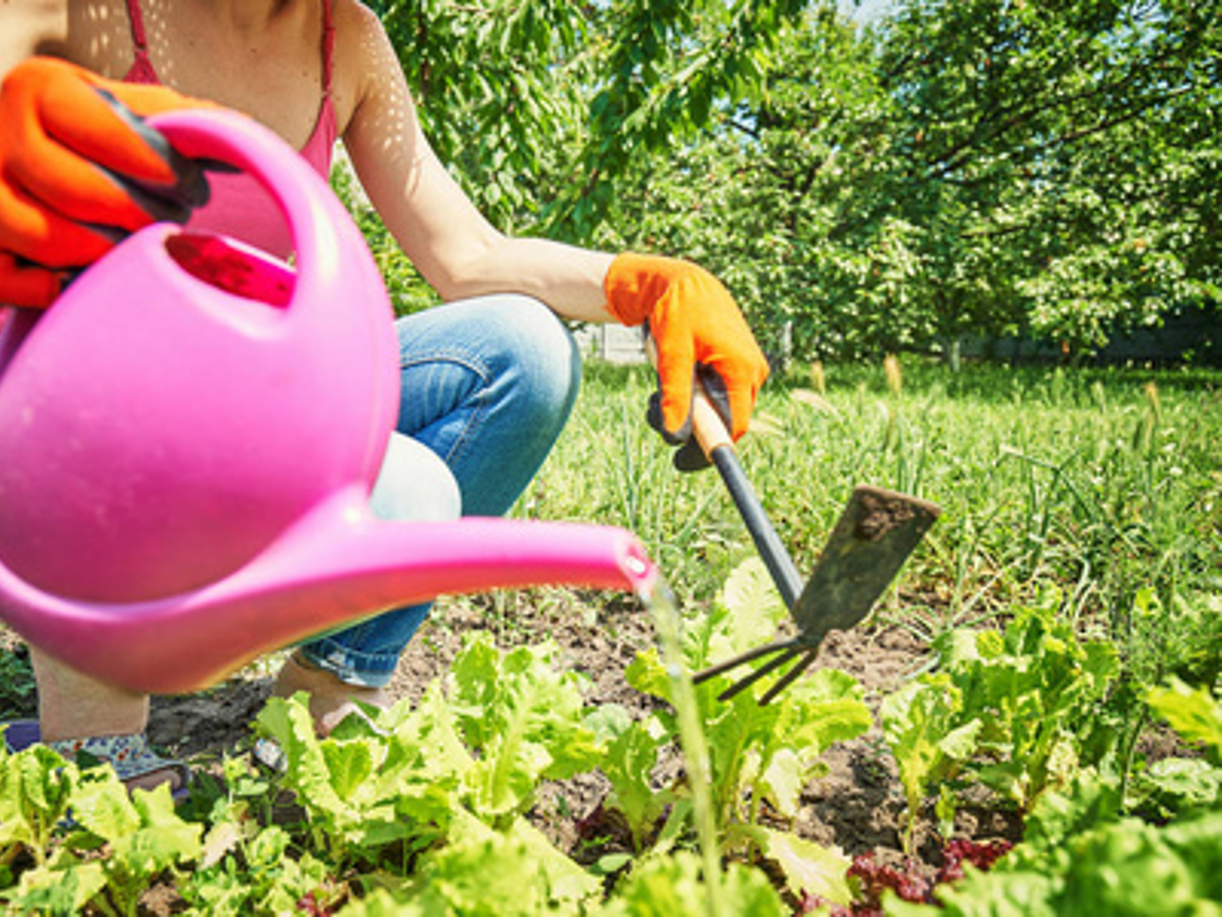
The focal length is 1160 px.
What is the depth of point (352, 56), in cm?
128.4
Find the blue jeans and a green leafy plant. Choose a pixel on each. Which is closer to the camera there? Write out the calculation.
Blue jeans: at (459, 441), depth ~ 121.8 cm
Green leafy plant: at (753, 732), depth ~ 98.4 cm
Compare the depths: 98.4 < 121.8
Closer: green leafy plant
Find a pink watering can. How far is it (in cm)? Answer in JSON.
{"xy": [218, 453], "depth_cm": 62.6}
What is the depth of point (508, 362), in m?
1.189
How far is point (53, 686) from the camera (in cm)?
103.6
